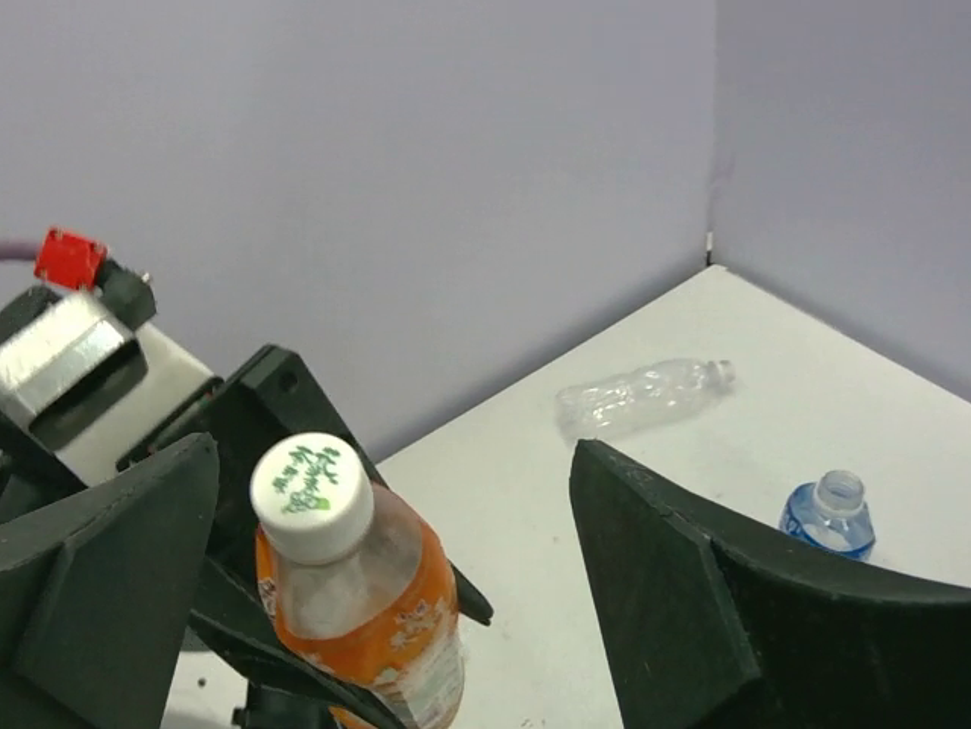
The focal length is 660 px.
Input: If objects were handed over in order from the top of the image to the bottom, which of the orange bottle at [358, 596] or the cap at [308, 485] would be handed over last?
(A) the orange bottle
(B) the cap
Output: A
Input: Which of the orange bottle at [358, 596] or the cap at [308, 485] sits with a smaller gap to the image's upper border?
(A) the orange bottle
(B) the cap
Output: B
